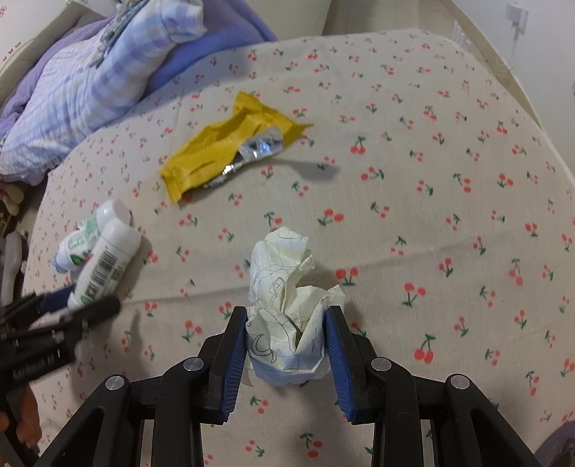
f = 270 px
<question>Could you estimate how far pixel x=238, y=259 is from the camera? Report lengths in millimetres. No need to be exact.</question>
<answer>About 192 mm</answer>
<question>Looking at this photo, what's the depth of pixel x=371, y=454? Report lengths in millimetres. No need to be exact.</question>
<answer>About 121 mm</answer>
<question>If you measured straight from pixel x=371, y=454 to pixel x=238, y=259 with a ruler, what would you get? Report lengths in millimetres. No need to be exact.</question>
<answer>About 162 mm</answer>
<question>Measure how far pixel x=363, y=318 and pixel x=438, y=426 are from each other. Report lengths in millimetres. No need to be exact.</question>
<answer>About 108 mm</answer>
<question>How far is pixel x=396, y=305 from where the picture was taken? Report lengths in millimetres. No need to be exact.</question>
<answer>About 154 mm</answer>
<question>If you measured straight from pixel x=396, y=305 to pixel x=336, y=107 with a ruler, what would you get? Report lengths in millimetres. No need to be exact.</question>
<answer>About 184 mm</answer>
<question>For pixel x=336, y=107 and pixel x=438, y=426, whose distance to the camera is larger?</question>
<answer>Pixel x=336, y=107</answer>
